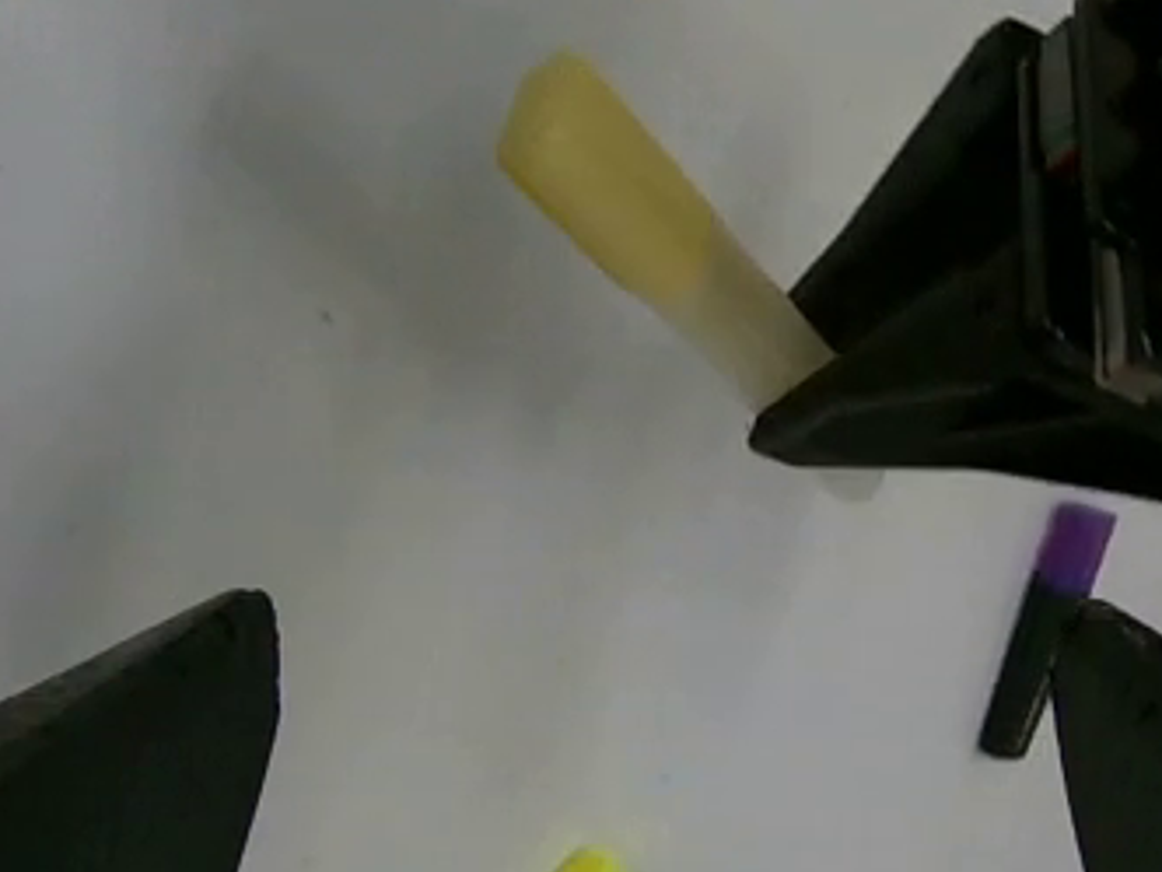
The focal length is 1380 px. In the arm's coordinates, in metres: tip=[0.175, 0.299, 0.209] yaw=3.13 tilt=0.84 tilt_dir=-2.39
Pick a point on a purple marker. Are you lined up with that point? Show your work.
Purple marker: pixel (1076, 544)
Going straight down, the gripper lands at: (120, 311)
Offset right in the picture ~ 0.332 m
Offset up in the picture ~ -0.136 m
Picture right, in the arm's axes = (cos(yaw), sin(yaw)) = (cos(3.13), sin(3.13)) = (-1.000, 0.012)
Picture up, in the arm's axes = (-sin(yaw), cos(yaw)) = (-0.012, -1.000)
Move = offset right * picture right + offset up * picture up = 0.332 * (-1.000, 0.012) + (-0.136) * (-0.012, -1.000) = (-0.330, 0.140) m
Goal = tip + move = (0.175, 0.299) + (-0.330, 0.140) = (-0.155, 0.439) m
Distance to move = sqrt((-0.330)**2 + 0.140**2) = 0.358 m
Lined up (within 0.02 m)? 0.358 >= 0.02, so no
